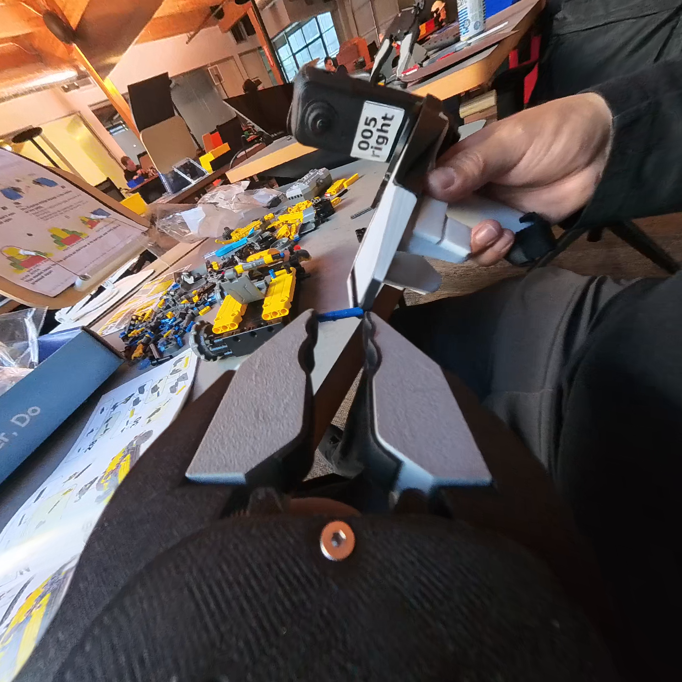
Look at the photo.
[INFO] farther target (the short blue pin at column 339, row 315, the blue box at column 48, row 398): the blue box
[INFO] true distance the short blue pin at column 339, row 315 to the propped picture sheet at column 55, row 228: 0.685 m
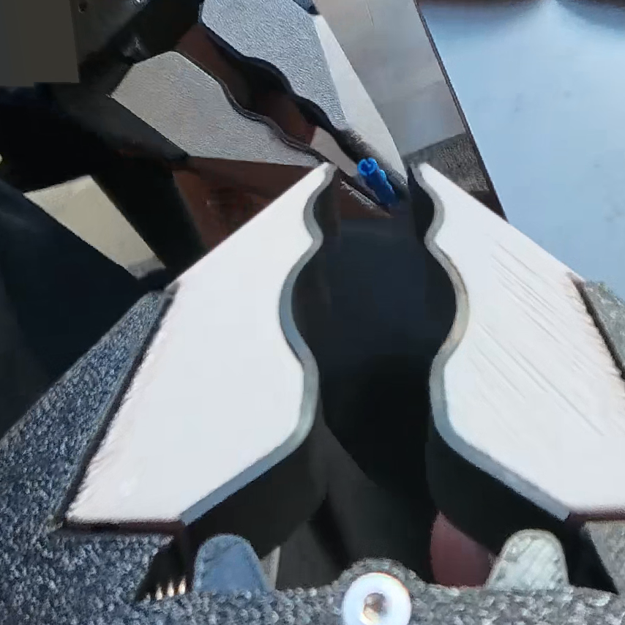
[INFO] farther target (the spot at pixel column 319, row 257, the spot at pixel column 476, row 353): the spot at pixel column 319, row 257
[INFO] true distance the spot at pixel column 41, row 528 to the spot at pixel column 72, row 410: 0.016 m
